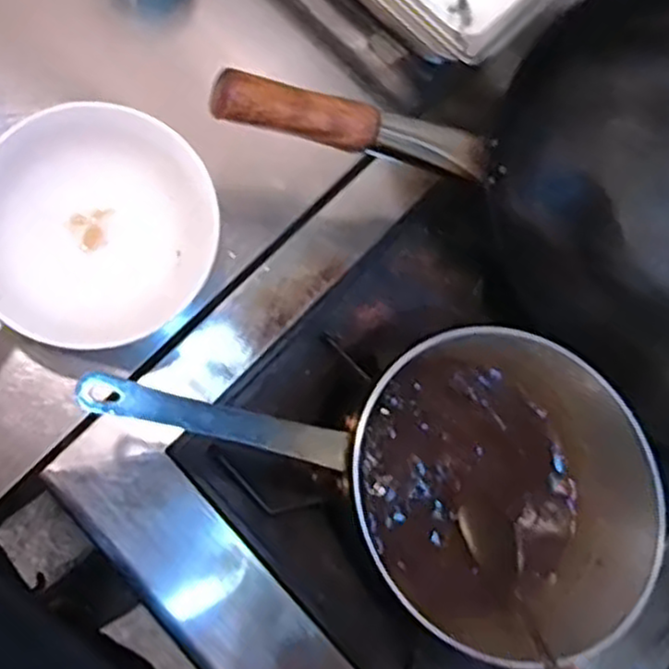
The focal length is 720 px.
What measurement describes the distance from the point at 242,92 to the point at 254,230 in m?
0.159

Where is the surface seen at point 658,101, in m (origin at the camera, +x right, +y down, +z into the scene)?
(0.261, -0.201, 0.651)

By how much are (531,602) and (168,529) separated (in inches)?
9.88

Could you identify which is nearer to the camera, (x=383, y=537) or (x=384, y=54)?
(x=383, y=537)

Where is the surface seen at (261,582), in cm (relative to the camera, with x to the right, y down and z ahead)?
(-6.0, 17.2, 56.2)

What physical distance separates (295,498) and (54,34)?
1.462 feet

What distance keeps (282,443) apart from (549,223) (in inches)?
11.44

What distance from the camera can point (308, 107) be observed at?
464 millimetres

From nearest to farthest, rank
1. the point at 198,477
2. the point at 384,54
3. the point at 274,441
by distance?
the point at 274,441 < the point at 198,477 < the point at 384,54

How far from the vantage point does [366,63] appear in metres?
0.634

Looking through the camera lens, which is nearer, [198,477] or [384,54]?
[198,477]

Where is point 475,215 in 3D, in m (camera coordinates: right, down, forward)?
(0.106, -0.100, 0.609)

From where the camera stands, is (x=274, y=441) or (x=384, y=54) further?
(x=384, y=54)

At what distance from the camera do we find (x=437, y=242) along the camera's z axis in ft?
2.011

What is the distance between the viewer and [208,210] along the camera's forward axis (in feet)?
1.620

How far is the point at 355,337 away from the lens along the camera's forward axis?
23.31 inches

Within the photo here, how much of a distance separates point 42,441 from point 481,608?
31.4 centimetres

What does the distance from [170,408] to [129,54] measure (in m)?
0.371

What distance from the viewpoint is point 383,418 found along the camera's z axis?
1.828ft

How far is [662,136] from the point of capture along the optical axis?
2.162 ft

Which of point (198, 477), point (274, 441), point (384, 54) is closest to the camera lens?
point (274, 441)

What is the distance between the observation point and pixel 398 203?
61.4 cm

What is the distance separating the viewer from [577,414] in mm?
582
